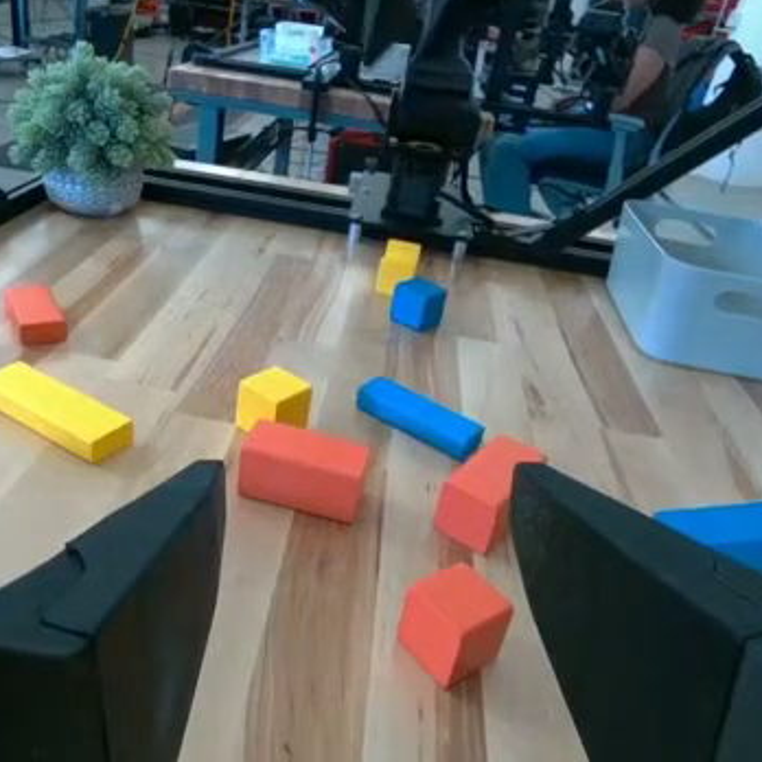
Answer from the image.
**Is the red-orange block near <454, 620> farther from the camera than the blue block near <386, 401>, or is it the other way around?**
The blue block, by depth.

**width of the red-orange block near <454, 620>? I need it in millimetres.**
Just about 43 mm.

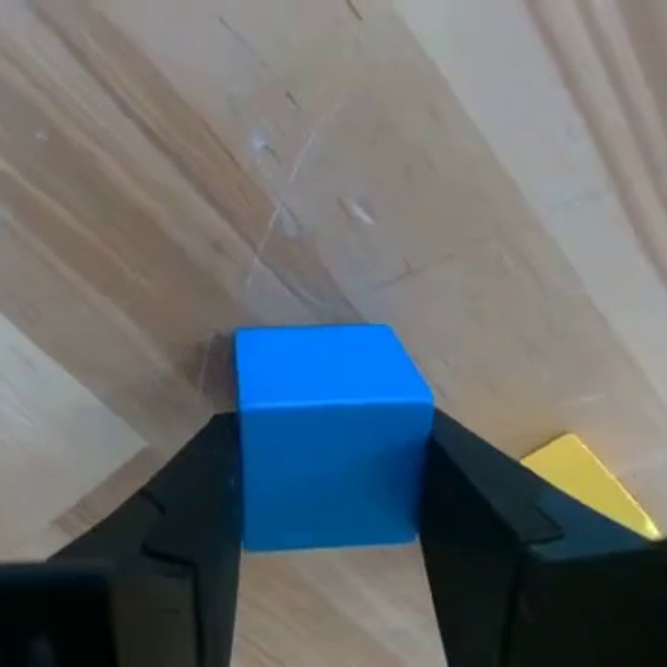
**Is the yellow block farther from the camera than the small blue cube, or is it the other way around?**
The yellow block, by depth.

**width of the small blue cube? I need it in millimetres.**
Just about 30 mm.

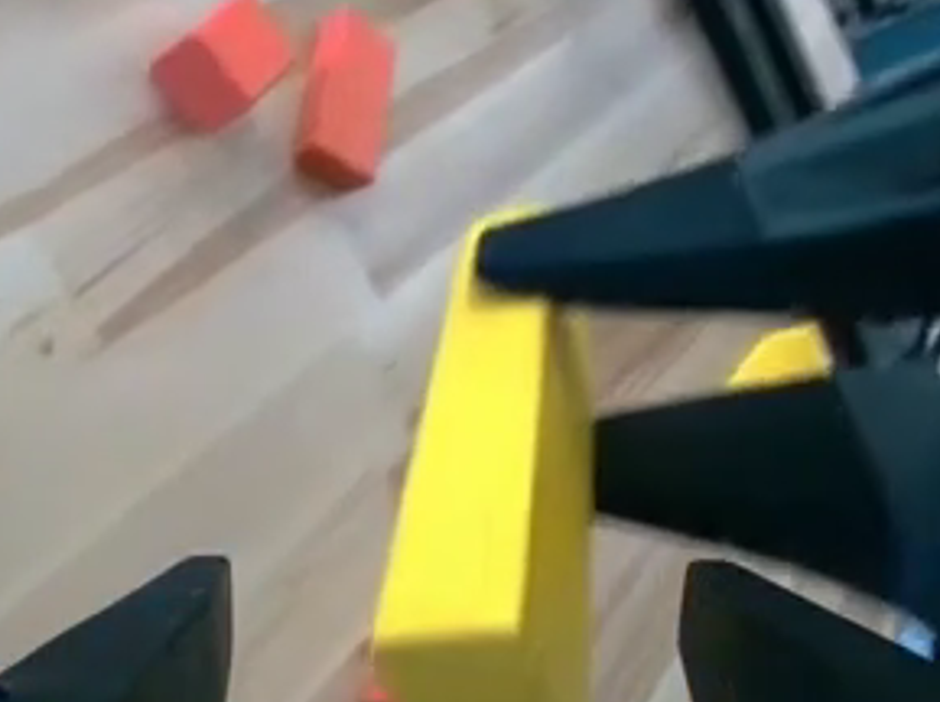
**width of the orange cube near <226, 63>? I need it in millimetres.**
Just about 29 mm.

